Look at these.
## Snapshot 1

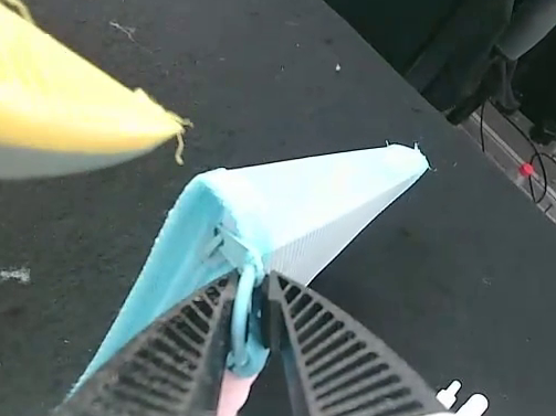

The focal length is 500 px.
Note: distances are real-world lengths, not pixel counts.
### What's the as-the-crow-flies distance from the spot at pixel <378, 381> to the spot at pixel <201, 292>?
5.1 cm

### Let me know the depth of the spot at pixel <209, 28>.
41.9 cm

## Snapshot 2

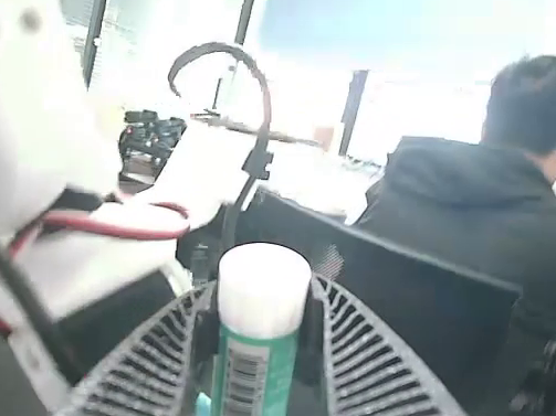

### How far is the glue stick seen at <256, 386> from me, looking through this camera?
12.8 cm

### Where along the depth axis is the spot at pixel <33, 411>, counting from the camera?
40.9 cm

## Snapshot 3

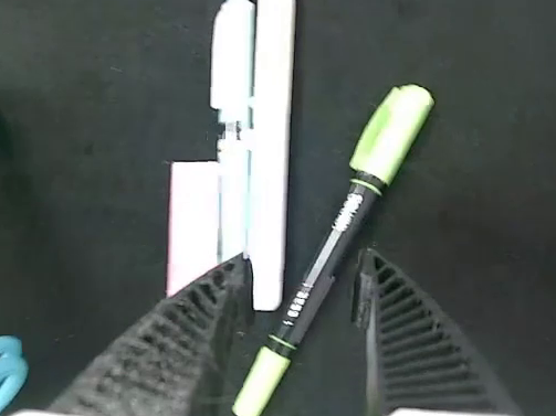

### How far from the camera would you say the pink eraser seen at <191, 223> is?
19.6 cm

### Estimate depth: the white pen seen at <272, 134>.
19.4 cm

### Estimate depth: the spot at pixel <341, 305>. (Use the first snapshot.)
34.4 cm

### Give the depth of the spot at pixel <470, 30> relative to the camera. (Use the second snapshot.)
231.9 cm

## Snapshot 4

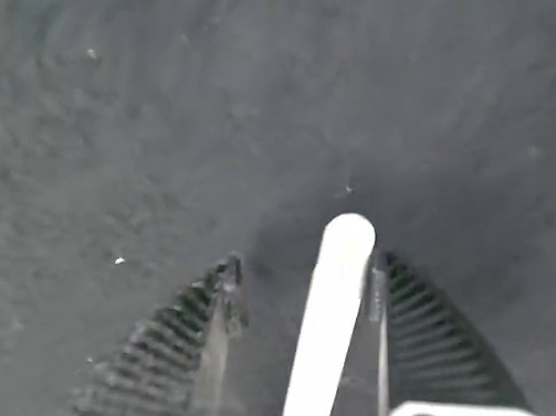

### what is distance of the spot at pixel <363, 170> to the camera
11.8 cm

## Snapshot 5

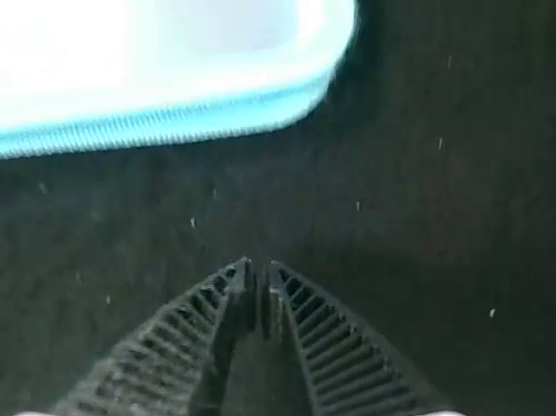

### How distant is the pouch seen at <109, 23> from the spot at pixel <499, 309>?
14.2 cm

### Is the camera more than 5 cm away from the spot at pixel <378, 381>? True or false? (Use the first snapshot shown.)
true

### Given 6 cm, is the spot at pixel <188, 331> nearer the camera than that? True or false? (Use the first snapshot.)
false

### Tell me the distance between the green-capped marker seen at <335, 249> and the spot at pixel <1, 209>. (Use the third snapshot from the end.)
13.8 cm

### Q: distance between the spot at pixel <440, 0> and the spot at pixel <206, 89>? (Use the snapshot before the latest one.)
5.2 cm

